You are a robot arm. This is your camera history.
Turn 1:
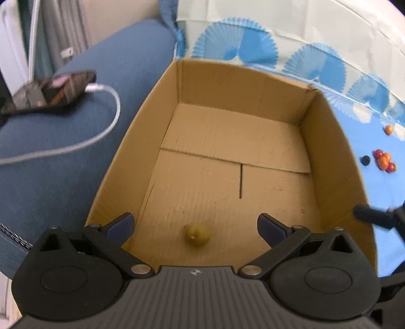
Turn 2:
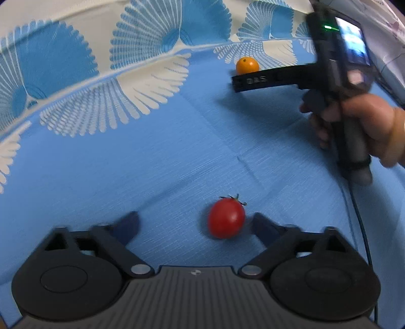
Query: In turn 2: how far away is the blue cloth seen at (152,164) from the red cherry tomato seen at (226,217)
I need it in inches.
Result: 3.4
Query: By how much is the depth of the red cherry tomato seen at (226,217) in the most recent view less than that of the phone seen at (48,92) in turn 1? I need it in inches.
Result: 1.2
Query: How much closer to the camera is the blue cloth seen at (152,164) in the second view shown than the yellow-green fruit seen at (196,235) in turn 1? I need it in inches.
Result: 1.6
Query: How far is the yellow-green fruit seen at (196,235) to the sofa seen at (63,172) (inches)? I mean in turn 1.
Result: 6.6
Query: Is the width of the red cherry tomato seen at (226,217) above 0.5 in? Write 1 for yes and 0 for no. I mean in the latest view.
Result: 1
